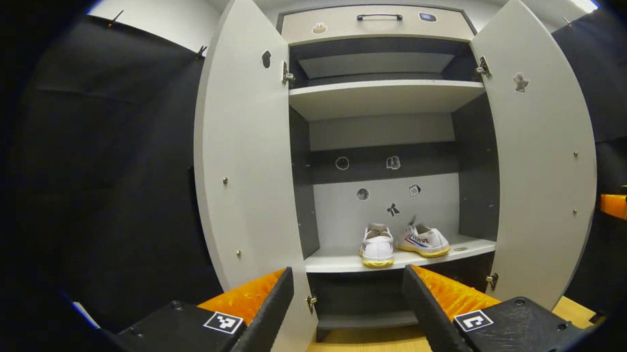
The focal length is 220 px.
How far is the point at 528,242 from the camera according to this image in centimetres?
22.6

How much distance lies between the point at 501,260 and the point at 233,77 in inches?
24.22

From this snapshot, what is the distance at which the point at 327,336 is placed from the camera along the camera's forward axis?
480 millimetres

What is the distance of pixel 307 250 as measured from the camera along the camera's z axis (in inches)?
21.53

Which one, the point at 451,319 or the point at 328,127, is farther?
the point at 328,127

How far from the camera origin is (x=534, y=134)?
0.702 feet

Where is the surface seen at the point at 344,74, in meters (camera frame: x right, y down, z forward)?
(0.087, -0.368, 0.624)

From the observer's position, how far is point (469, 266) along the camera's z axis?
0.45 m

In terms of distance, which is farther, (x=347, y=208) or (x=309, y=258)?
(x=347, y=208)

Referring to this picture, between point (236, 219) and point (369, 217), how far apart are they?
50.5 cm

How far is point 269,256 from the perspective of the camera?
0.970ft

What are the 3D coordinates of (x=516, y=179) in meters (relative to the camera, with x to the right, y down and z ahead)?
(0.379, 0.009, 0.280)

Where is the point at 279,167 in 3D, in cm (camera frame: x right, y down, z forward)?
(-6.0, -1.6, 37.3)

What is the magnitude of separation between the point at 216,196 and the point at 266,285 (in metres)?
0.12

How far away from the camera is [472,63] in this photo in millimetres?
363

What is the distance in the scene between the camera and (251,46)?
269 mm

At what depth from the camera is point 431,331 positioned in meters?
0.07

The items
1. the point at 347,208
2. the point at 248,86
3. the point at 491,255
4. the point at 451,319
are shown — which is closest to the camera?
the point at 451,319

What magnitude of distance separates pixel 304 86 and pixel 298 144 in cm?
21.7

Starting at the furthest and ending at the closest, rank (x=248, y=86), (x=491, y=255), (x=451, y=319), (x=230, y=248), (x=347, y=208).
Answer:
(x=347, y=208)
(x=491, y=255)
(x=248, y=86)
(x=230, y=248)
(x=451, y=319)

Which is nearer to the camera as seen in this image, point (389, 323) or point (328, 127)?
point (389, 323)

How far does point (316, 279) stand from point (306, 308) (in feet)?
0.52

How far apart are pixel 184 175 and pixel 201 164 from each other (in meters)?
0.81
